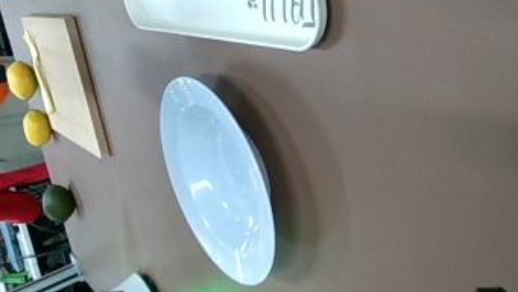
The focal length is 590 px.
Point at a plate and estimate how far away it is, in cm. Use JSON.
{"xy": [214, 168], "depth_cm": 63.9}
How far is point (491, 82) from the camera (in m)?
0.331
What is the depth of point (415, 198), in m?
0.409
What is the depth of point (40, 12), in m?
1.106
